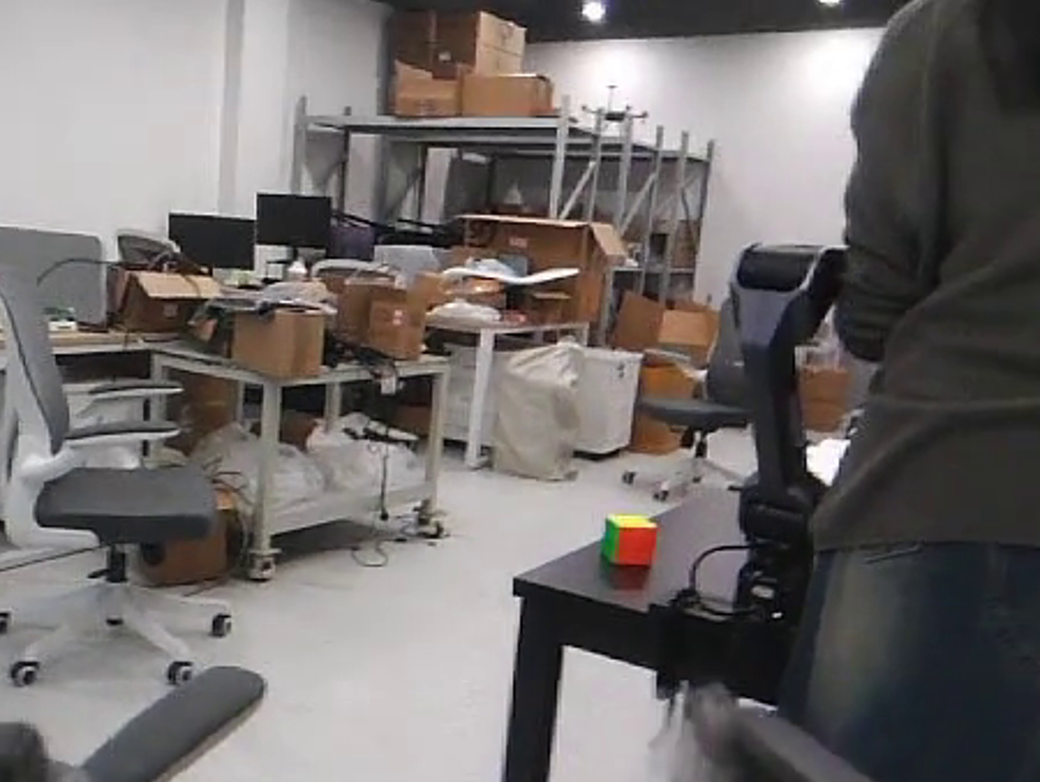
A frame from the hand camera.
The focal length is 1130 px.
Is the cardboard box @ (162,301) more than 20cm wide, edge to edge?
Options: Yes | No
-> Yes
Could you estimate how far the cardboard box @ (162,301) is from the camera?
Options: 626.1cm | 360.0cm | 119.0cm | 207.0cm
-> 360.0cm
